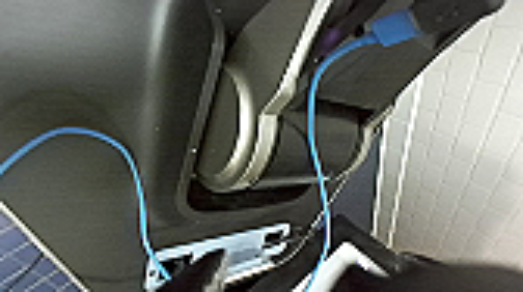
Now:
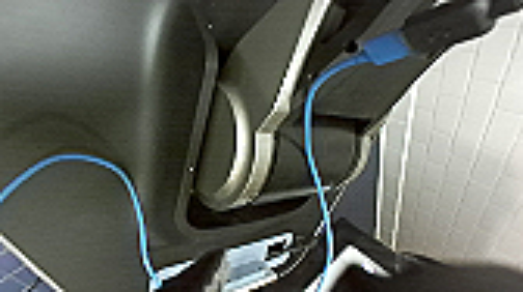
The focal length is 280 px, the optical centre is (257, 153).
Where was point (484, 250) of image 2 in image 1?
[480, 251]
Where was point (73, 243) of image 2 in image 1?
[74, 218]
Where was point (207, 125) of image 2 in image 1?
[210, 107]
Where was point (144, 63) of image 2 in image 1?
[152, 42]
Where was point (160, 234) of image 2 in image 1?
[160, 214]
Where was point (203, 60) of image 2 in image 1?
[210, 41]
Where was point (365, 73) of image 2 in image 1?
[371, 59]
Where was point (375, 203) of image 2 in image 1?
[373, 202]
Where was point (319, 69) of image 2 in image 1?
[325, 53]
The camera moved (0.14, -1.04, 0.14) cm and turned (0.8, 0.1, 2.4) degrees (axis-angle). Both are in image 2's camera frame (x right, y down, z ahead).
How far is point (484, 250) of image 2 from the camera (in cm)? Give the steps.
In image 1: (480, 251)
Lens distortion: small
With the camera's turn undone = (480, 251) rotated by (-0.8, -0.1, -2.4) degrees = (484, 246)
Shift in y = 246 - 250 = -4 px, too small to triangulate
Estimated depth ~ 111.7 cm
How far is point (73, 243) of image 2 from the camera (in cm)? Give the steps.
In image 1: (74, 218)
Lens distortion: small
With the camera's turn undone = (74, 218) rotated by (-0.8, -0.1, -2.4) degrees = (76, 230)
Shift in y = 230 - 243 = -13 px
Pixels from centre = 230 - 153 = 77 px
Depth = (focal length * move down - pixels from centre * move ahead) / shift = (280 * (-1.04) - 77 * 0.14) / (-13) = (-291.2 - 10.78) / (-13) = -301.98 / (-13) = 23.2 cm
